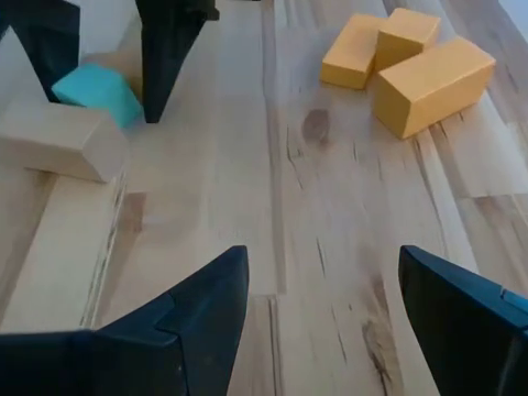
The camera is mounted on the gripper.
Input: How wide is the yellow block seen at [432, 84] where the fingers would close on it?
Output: 3.8 cm
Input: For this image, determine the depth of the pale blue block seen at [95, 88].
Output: 20.9 cm
